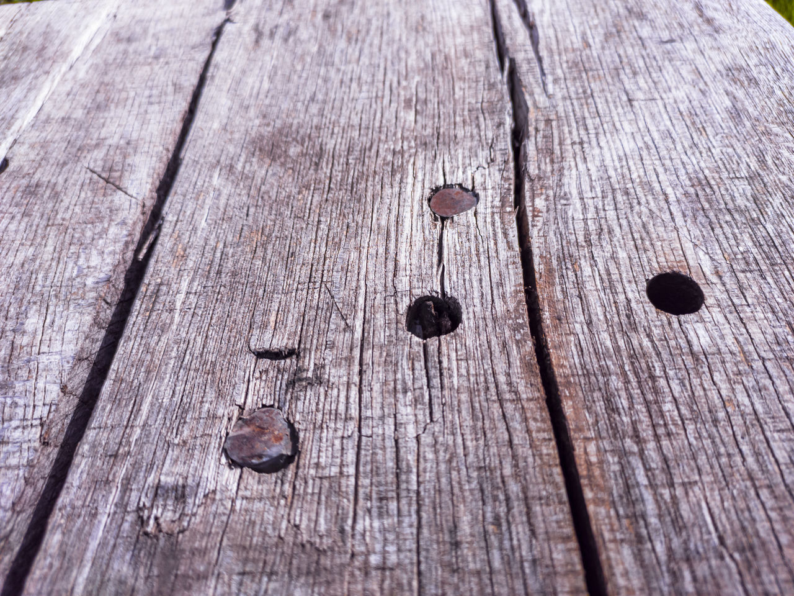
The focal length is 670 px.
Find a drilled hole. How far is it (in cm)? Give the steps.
Location: (675, 293)
Edge pixels: (647, 286), (703, 301)
Apparent size = sqrt((703 - 647)**2 + (301 - 286)**2) = 58 px
True size ~ 2.0 cm
Depth = focal length * true size / apparent size = 670 * 2.0 / 58 = 23.1 cm
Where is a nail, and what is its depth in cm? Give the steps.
Location: (262, 441)
Edge pixels: (223, 447), (297, 436)
Apparent size = sqrt((297 - 223)**2 + (447 - 436)**2) = 75 px
True size ~ 2.3 cm
Depth = focal length * true size / apparent size = 670 * 2.3 / 75 = 20.5 cm
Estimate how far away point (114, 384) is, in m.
0.223
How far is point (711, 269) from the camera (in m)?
0.229
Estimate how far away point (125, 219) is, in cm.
26.3
